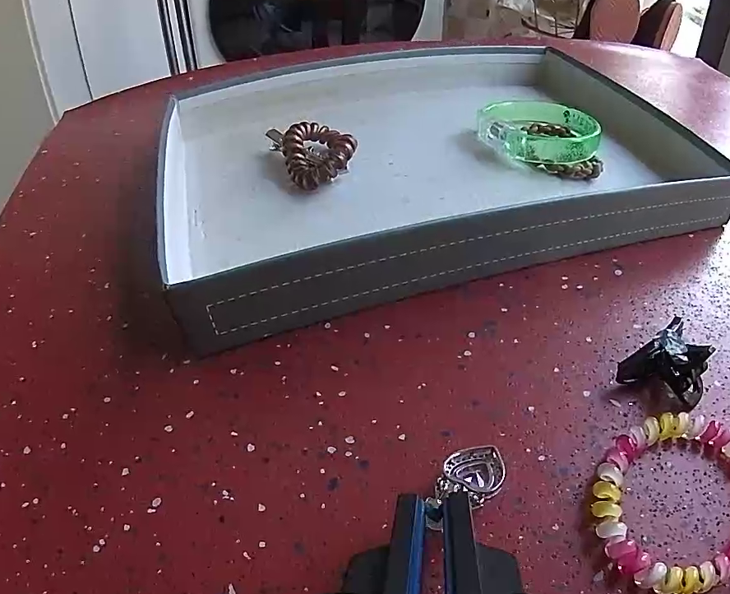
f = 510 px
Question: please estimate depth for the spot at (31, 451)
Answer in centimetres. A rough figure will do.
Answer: 16cm.

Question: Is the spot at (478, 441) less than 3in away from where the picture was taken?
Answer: No.

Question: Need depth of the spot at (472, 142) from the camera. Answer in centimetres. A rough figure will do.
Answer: 29cm.

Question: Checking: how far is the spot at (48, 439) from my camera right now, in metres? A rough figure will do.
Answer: 0.17m.

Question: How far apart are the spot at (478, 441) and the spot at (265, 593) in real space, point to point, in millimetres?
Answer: 81mm.

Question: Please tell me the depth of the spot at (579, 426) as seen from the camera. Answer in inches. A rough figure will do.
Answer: 6in.

